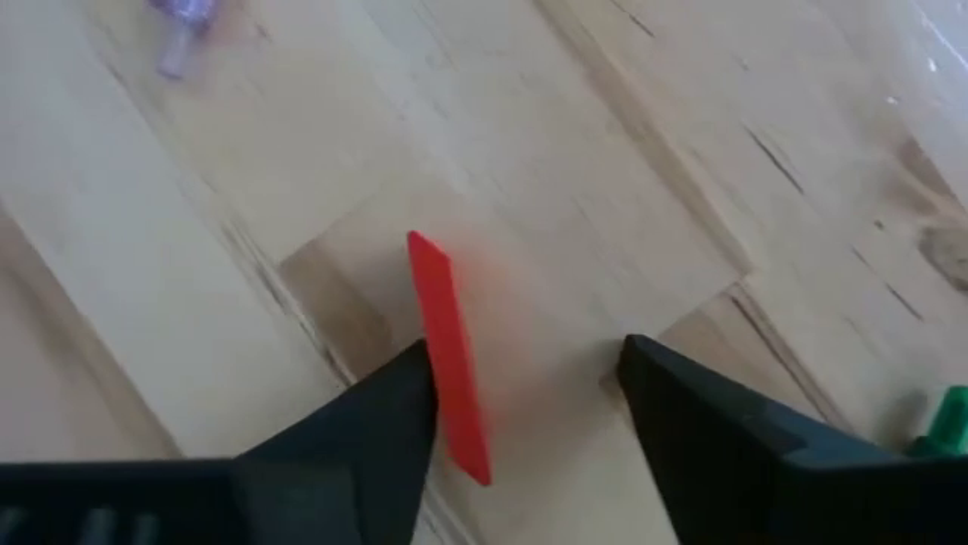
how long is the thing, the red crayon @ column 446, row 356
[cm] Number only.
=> 4.7
